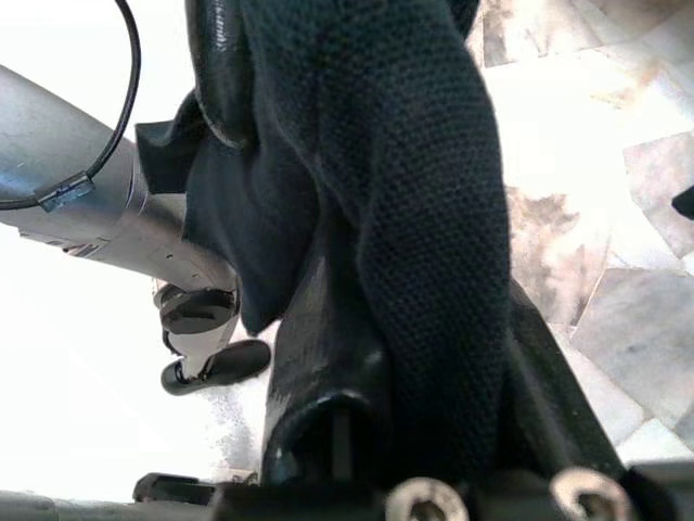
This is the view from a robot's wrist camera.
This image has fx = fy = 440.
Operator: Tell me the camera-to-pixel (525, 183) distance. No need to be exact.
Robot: It's 32 in away.
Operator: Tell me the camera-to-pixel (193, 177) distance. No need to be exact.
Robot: It's 7 in away.
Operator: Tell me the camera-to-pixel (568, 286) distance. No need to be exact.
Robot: It's 31 in away.
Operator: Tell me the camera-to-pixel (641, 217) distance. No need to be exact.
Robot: It's 32 in away.
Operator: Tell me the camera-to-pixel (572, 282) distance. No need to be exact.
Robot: It's 31 in away.
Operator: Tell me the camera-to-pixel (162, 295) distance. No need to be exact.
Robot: It's 16 in away.
